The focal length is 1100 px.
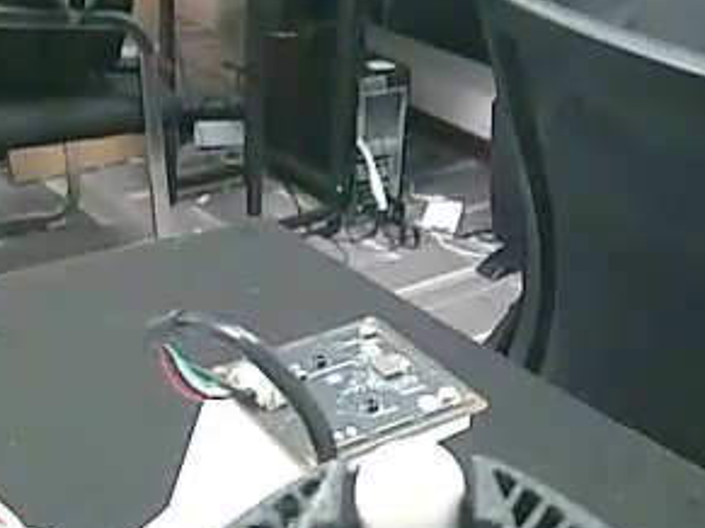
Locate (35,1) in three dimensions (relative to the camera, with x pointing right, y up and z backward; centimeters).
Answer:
(-48.8, 40.8, -179.8)

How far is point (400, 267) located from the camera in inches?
86.12

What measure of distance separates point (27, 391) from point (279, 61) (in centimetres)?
192.9

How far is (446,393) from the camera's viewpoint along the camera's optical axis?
0.607 m

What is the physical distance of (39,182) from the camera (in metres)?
2.448

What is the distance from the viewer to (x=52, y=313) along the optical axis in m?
0.659

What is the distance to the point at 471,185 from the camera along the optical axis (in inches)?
100.81

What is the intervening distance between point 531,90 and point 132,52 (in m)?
1.328

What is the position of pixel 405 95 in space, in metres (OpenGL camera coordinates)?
(0.118, 0.372, -2.437)

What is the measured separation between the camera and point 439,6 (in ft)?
8.108

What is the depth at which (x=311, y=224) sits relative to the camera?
2326 mm

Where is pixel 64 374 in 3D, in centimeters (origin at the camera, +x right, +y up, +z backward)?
(-15.2, -5.9, -60.7)

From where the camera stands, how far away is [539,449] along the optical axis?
0.561 meters

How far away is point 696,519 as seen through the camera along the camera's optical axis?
51.6 centimetres
